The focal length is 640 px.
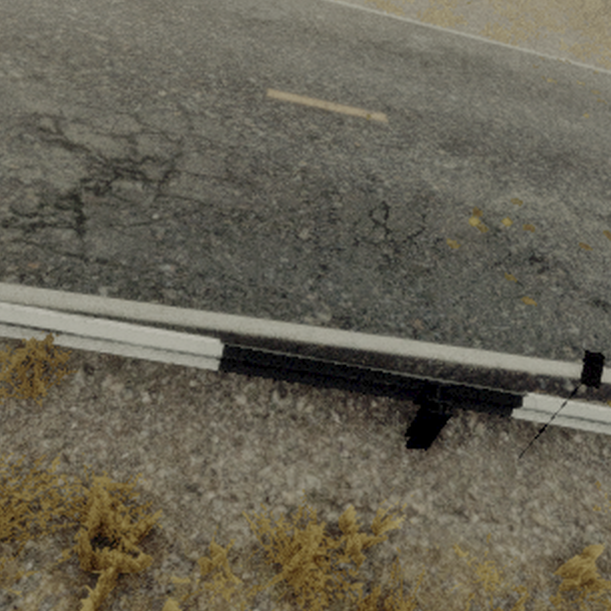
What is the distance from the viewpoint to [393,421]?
17.3ft

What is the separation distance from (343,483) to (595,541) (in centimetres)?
207

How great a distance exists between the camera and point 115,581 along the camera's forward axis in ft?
13.2

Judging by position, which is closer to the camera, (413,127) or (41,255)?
(41,255)

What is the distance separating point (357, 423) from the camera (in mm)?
5208

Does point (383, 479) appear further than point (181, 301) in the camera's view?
No

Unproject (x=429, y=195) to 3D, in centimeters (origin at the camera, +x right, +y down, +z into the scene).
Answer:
(143, -124, 714)

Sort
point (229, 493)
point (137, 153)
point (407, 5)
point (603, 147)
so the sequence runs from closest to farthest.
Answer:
point (229, 493)
point (137, 153)
point (603, 147)
point (407, 5)

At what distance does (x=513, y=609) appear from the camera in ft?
14.1

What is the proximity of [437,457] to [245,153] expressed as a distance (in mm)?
3812

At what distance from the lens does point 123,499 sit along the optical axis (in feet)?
13.8

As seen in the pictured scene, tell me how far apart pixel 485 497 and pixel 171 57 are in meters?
6.23

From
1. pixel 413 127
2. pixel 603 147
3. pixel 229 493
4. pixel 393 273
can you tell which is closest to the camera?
pixel 229 493

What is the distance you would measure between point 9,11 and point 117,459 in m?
5.97

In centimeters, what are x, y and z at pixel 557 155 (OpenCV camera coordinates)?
(343, -202, 837)

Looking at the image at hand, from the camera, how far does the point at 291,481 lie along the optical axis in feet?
15.6

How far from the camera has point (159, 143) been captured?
267 inches

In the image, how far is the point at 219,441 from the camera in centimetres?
488

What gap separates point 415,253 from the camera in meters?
6.47

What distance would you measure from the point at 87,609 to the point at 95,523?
0.51m

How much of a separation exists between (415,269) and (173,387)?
2.63 metres

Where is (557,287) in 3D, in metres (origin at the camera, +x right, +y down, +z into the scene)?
(2.70, -0.19, 6.56)
